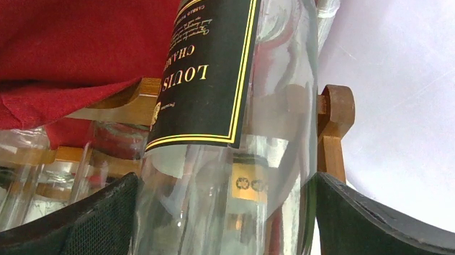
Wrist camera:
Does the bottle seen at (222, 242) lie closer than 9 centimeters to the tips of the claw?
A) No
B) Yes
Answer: B) Yes
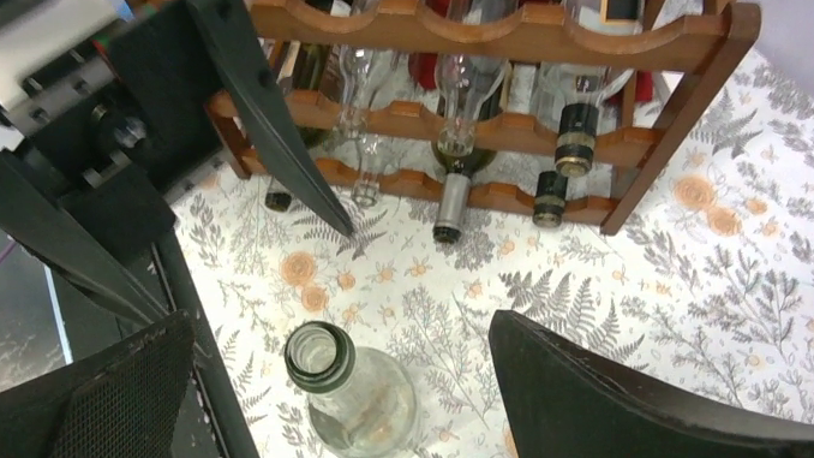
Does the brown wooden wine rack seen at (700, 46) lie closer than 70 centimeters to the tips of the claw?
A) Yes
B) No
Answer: A) Yes
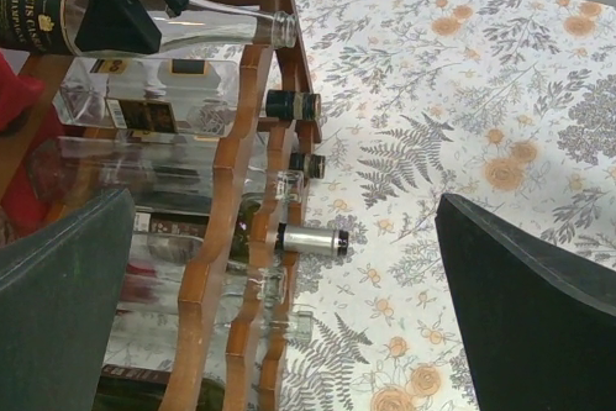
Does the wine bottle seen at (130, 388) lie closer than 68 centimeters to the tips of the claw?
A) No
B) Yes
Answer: B) Yes
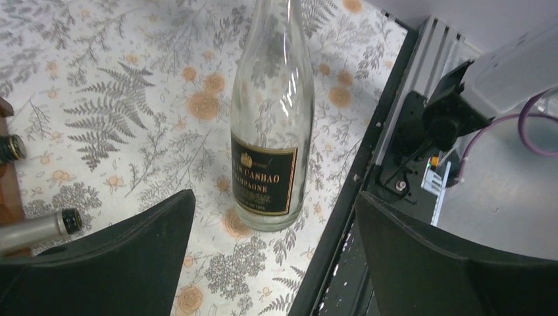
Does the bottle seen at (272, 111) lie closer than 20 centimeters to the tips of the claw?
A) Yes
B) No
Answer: A) Yes
